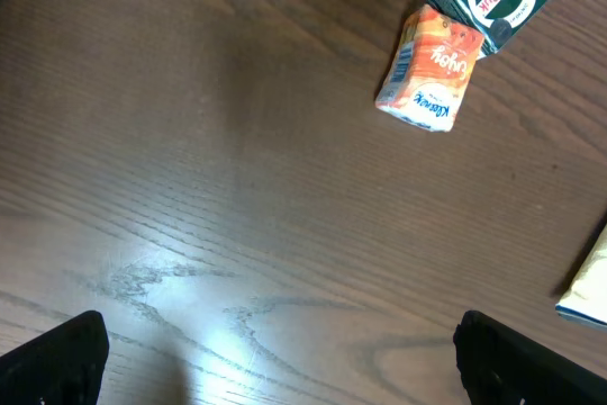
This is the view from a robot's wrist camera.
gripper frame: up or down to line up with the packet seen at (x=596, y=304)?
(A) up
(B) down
(B)
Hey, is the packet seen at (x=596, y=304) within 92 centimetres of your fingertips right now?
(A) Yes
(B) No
(A)
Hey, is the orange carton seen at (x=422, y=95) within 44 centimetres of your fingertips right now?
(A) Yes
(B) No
(A)
